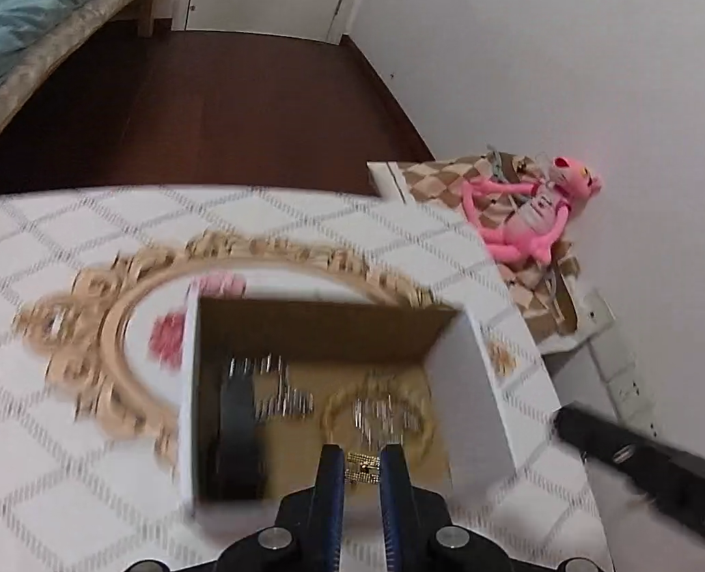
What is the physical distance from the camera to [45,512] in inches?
6.83

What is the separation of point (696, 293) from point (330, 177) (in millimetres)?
1011

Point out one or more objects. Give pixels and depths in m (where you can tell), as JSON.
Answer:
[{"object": "small gold ring", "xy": [363, 469]}, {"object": "open cardboard box", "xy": [482, 403], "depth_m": 0.249}, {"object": "beaded bracelet", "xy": [380, 413]}, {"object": "black band", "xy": [236, 430]}]

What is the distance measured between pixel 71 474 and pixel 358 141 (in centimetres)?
140.5

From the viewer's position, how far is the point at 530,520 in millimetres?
263

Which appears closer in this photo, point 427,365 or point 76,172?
point 427,365

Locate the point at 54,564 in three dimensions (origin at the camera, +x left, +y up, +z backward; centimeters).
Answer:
(17.7, -15.2, -15.6)

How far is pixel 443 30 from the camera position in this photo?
1251 mm

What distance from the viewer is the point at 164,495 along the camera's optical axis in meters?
0.209

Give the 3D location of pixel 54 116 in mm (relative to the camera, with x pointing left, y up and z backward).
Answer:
(1017, 634, -1102)

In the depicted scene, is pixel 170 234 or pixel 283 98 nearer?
pixel 170 234

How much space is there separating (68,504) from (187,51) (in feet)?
6.604

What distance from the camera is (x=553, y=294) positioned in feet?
2.688

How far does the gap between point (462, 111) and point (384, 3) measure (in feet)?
3.192

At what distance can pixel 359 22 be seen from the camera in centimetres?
196.7

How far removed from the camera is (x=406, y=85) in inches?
60.22

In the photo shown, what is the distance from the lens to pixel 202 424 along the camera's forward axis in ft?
0.732

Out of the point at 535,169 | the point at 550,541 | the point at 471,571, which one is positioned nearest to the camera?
the point at 471,571
